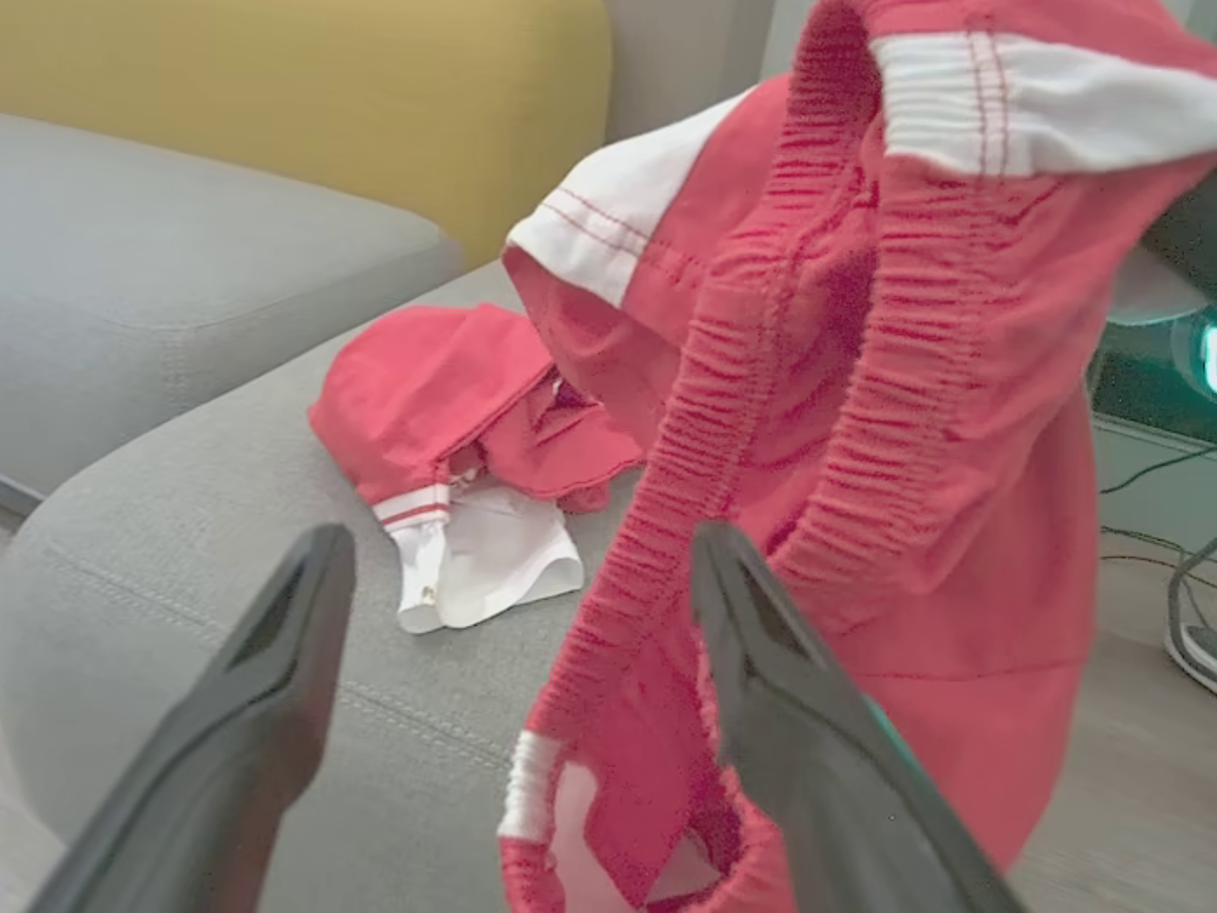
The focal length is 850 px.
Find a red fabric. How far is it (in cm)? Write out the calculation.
Position in the image: (445, 406)
Edges: (473, 476), (477, 307)
Size in the image = √((477 − 473)² + (476 − 307)²) = 169 px
True size ≈ 9.3 cm
Distance from the camera = focal length × true size ÷ size in the image = 850 × 9.3 ÷ 169 = 46.8 cm
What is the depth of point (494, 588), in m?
0.459
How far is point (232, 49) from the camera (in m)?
1.300
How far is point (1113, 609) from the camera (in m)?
1.105
